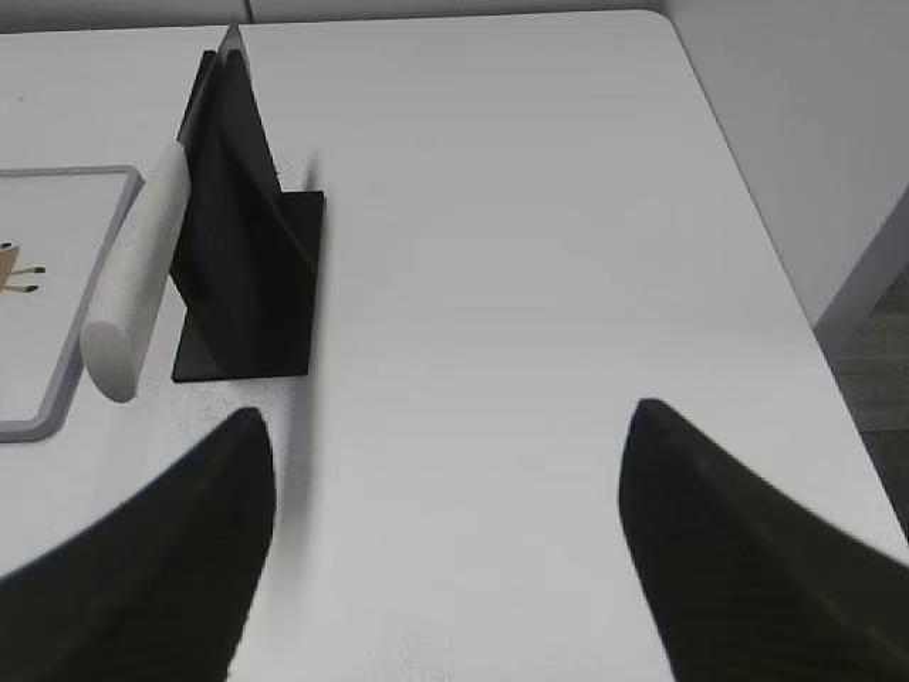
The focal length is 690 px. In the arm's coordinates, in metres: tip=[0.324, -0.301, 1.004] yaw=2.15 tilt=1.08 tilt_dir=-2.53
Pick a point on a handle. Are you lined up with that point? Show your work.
Handle: pixel (135, 284)
Spot straight below the gripper: below the picture
Offset right in the picture ~ -0.121 m
Offset up in the picture ~ 0.117 m
Picture right, in the arm's axes = (cos(yaw), sin(yaw)) = (cos(2.15), sin(2.15)) = (-0.547, 0.837)
Picture up, in the arm's axes = (-sin(yaw), cos(yaw)) = (-0.837, -0.547)
Move = offset right * picture right + offset up * picture up = -0.121 * (-0.547, 0.837) + 0.117 * (-0.837, -0.547) = (-0.032, -0.165) m
Goal = tip + move = (0.324, -0.301) + (-0.032, -0.165) = (0.292, -0.466) m
Distance to move = sqrt((-0.032)**2 + (-0.165)**2) = 0.168 m
Lined up (within 0.02 m)? 0.168 >= 0.02, so no
